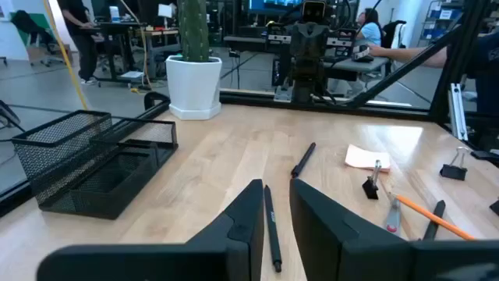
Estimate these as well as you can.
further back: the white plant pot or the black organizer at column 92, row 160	white plant pot
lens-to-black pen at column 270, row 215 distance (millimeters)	320
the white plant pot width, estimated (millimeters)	120
